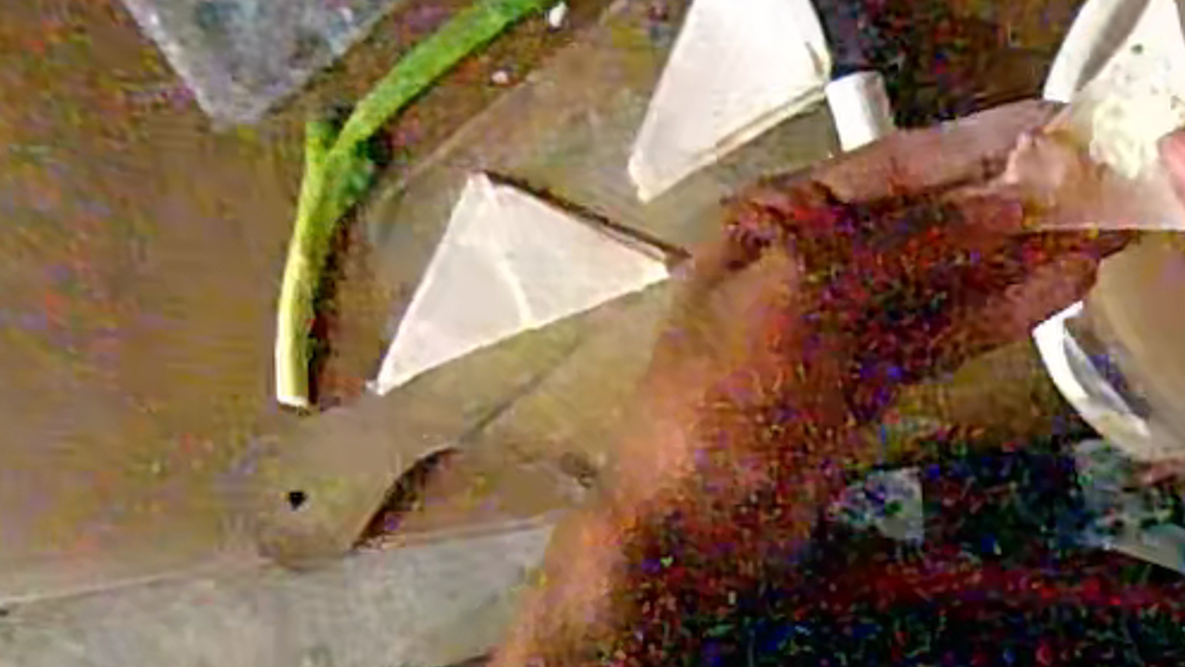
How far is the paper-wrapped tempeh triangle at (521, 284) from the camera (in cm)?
63.0
